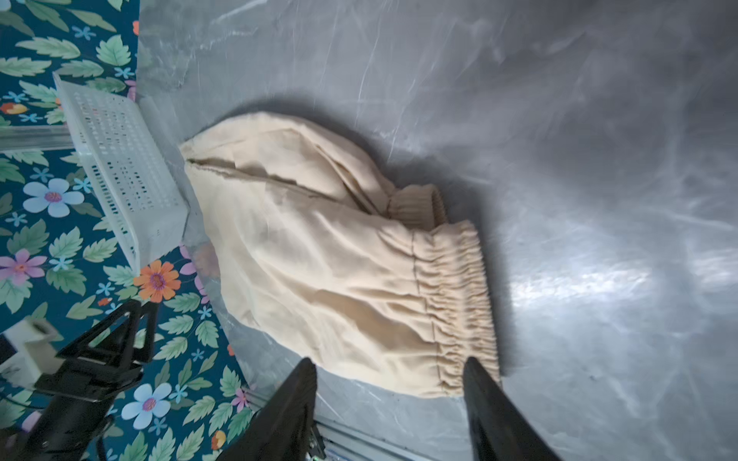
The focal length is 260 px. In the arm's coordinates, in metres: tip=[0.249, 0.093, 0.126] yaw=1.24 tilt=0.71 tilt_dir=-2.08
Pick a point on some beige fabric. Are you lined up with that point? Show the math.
Beige fabric: pixel (349, 269)
Spot straight below the gripper: (476, 270)
Error right in the image ≈ -0.077 m
Error up in the image ≈ -0.014 m
Image right, in the arm's axes = (cos(yaw), sin(yaw)) = (cos(1.24), sin(1.24)) = (0.325, 0.946)
Image up, in the arm's axes = (-sin(yaw), cos(yaw)) = (-0.946, 0.325)
Move = error right * image right + error up * image up = -0.077 * (0.325, 0.946) + (-0.014) * (-0.946, 0.325) = (-0.012, -0.077) m
New position = tip + move = (0.249, 0.093) + (-0.012, -0.077) = (0.237, 0.016) m
Distance to move = sqrt((-0.012)^2 + (-0.077)^2) = 0.078 m
Lined up (within 0.02 m)? 0.078 >= 0.02, so no
